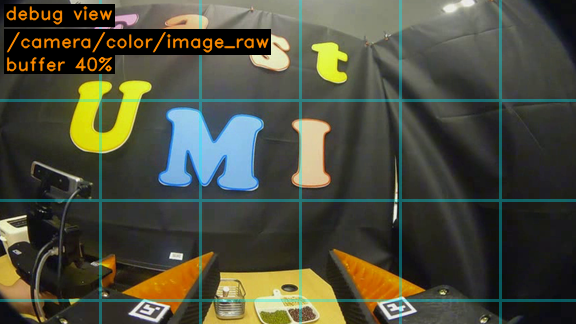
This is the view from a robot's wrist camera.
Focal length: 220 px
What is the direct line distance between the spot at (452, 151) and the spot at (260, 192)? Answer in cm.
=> ~75.1 centimetres
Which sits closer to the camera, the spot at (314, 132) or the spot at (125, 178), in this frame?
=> The spot at (125, 178)
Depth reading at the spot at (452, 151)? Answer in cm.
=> ~67.0 centimetres
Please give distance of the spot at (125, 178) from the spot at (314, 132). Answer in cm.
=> ~70.4 centimetres
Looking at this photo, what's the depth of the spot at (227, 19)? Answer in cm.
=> ~76.7 centimetres
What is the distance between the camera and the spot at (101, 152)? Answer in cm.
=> ~54.5 centimetres
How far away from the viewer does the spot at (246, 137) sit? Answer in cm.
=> ~71.9 centimetres
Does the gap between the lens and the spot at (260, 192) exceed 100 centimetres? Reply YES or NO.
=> NO
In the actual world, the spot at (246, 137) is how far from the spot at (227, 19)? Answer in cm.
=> ~65.9 centimetres
